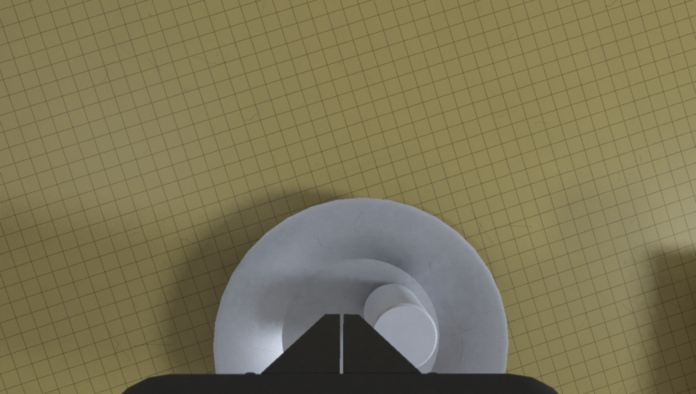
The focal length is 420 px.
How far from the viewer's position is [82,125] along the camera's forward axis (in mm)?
240

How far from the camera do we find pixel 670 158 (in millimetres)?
252

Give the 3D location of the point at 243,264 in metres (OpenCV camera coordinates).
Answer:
(-0.058, 0.037, 0.228)

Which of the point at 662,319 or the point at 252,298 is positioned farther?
the point at 662,319

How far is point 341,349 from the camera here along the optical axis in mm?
244

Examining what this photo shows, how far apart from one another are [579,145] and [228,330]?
0.23 metres

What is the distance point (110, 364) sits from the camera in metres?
0.24

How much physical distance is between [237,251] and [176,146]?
0.07 meters

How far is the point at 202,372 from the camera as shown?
24.6cm

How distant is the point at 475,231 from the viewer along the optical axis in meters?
0.25

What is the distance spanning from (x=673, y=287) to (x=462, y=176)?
0.484ft

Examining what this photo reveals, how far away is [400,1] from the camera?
0.24 metres

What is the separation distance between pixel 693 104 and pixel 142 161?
0.33m

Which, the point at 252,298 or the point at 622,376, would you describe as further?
the point at 622,376

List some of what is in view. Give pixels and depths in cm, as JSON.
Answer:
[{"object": "cylinder", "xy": [402, 322], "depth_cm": 20.1}, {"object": "plate", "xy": [342, 277], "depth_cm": 24.3}]

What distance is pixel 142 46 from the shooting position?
24.0cm

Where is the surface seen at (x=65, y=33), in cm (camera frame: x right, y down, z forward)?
(-16.2, -9.4, 23.9)
